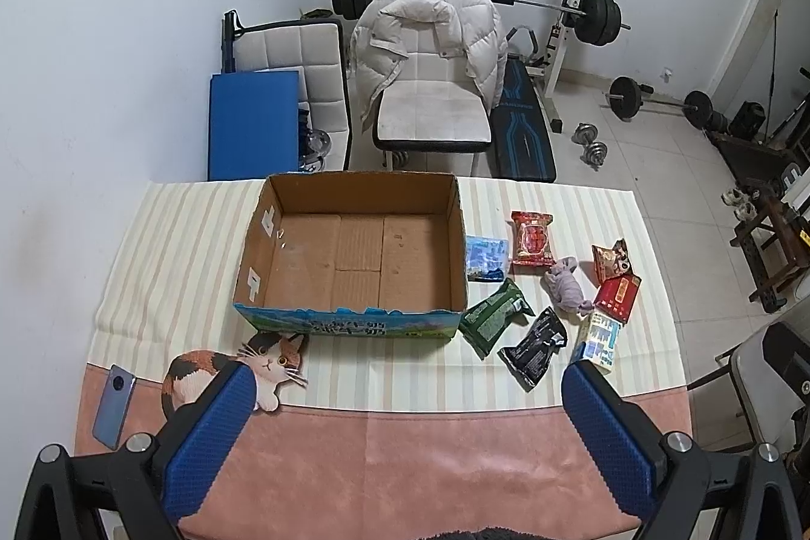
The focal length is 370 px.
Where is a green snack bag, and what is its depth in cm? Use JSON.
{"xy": [484, 321], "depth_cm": 54.6}
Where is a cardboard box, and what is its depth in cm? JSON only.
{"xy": [598, 332], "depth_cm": 52.0}
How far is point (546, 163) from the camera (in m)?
1.546
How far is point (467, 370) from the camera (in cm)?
53.0
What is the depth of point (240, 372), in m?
0.106
